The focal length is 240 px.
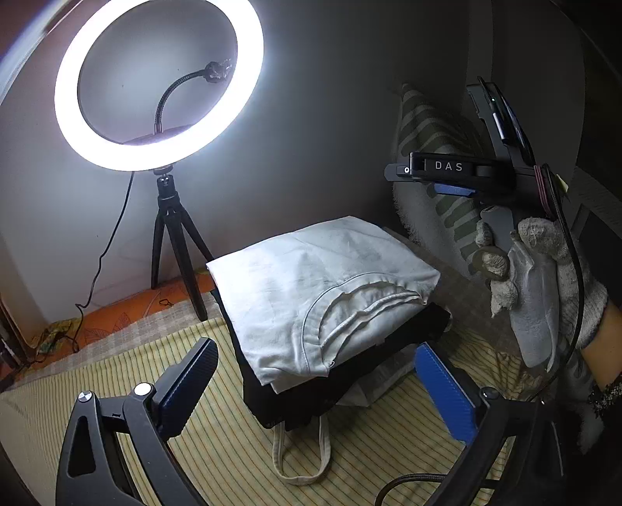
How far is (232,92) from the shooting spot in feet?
0.70

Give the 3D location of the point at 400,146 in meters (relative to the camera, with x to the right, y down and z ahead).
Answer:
(0.230, -0.326, 0.558)

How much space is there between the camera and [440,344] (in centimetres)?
30.4

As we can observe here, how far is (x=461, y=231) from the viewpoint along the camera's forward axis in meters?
0.51

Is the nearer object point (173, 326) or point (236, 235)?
point (173, 326)

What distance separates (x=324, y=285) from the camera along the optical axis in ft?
0.85

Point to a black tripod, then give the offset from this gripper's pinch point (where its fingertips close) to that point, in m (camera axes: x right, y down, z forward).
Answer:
(181, 253), offset (-0.181, -0.054, 0.159)

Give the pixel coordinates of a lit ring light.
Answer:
(155, 85)

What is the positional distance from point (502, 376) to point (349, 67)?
2.010ft

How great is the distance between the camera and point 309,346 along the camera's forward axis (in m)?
0.20

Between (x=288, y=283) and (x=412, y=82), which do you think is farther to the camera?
(x=412, y=82)

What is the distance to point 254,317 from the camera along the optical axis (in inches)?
8.29

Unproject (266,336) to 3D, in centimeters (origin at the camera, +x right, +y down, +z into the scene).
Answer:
(-4.1, 5.8, 19.3)

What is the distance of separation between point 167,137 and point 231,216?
205mm

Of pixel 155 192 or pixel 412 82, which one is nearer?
pixel 155 192

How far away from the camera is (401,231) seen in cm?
74.9

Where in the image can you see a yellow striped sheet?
[116, 373]

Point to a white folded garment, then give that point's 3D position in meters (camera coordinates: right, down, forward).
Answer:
(319, 280), at (0.005, 0.014, 0.263)

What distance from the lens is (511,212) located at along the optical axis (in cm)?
14.4

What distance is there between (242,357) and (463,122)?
3.091 ft

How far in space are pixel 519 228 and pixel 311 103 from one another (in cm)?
39.5
